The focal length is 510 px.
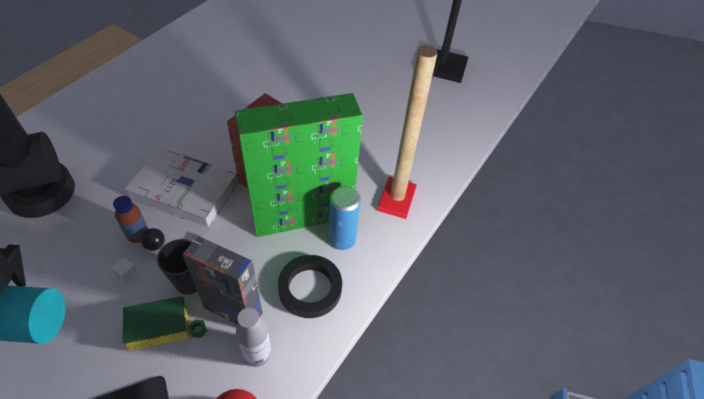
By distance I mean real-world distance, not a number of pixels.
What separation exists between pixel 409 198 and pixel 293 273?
0.933 ft

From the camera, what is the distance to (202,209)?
96.4 centimetres

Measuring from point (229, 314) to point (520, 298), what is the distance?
125.6cm

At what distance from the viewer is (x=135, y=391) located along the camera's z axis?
0.784 metres

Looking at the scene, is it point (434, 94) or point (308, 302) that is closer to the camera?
point (308, 302)

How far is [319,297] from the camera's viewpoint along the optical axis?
35.63 inches

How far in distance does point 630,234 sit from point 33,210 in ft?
6.496

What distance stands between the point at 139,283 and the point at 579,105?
2203 millimetres

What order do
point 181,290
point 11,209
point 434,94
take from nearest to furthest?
point 181,290, point 11,209, point 434,94

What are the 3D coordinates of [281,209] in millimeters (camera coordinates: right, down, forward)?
(-128, 17, 923)

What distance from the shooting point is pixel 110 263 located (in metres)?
0.922

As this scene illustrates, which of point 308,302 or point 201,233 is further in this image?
point 201,233

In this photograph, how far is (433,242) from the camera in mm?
1922

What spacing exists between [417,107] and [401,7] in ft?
2.496

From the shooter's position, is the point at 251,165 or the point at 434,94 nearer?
the point at 251,165

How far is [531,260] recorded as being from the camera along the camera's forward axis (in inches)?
74.70

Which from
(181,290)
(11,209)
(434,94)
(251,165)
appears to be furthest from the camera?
(434,94)

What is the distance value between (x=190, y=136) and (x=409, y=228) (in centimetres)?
51.9

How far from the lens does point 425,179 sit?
1084 millimetres

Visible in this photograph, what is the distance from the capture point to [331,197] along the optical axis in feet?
2.866

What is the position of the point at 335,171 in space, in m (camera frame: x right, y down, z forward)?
(-0.028, -0.048, 0.883)

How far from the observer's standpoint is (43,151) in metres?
0.908

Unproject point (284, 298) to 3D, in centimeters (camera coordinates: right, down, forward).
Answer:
(-11.6, 16.9, 87.3)
